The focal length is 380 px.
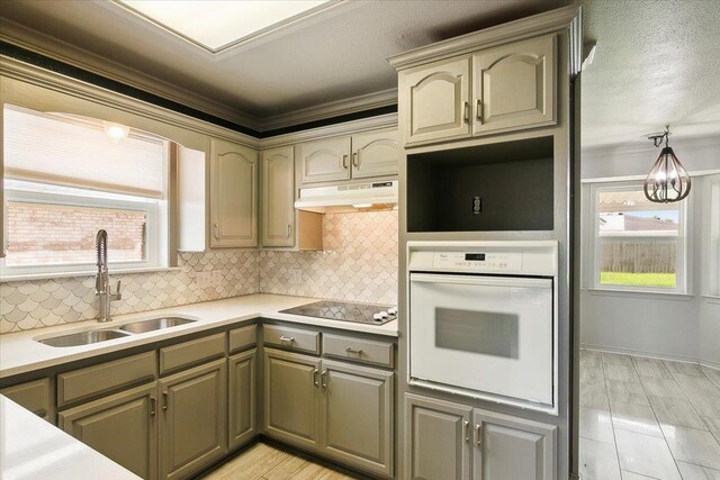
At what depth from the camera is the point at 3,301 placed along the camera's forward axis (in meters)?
1.95

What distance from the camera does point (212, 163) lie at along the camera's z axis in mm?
2676

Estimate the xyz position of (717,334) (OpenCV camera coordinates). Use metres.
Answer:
(3.95, 1.04, 4.22)

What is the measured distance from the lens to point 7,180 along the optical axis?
6.55ft

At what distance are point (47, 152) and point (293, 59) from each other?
145 cm

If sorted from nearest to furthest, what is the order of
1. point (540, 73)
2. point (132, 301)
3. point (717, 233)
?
1. point (540, 73)
2. point (132, 301)
3. point (717, 233)

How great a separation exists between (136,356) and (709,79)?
13.1 ft

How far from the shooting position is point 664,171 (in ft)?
12.1

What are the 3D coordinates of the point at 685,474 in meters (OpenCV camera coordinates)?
(1.97, 1.42, 2.31)

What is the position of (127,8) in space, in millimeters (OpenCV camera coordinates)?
(-1037, -1035, 1705)

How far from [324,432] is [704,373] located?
14.0 feet

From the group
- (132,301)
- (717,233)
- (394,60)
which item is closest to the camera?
(394,60)

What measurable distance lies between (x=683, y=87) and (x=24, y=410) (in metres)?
4.04

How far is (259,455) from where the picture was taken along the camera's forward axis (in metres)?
2.44

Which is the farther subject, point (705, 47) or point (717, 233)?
point (717, 233)

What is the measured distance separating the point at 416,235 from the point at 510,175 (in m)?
0.72

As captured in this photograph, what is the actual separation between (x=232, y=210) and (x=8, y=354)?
1506 millimetres

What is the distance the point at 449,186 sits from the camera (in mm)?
2426

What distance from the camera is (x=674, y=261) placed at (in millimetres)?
4539

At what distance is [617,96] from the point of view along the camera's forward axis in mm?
2971

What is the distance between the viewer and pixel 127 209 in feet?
8.38

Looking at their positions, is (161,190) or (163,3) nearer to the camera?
(163,3)

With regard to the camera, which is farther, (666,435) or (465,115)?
(666,435)
